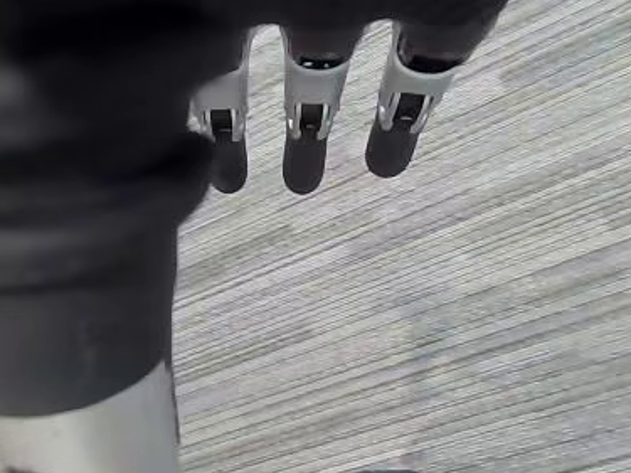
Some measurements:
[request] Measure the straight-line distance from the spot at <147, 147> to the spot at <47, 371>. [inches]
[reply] About 1.0in
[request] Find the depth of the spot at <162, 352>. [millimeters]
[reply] About 62mm
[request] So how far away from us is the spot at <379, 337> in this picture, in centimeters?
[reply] About 58.0cm
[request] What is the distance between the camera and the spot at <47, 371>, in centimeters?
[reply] About 5.1cm
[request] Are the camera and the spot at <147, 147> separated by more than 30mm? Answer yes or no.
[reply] Yes
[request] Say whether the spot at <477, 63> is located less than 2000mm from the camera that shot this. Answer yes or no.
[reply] Yes
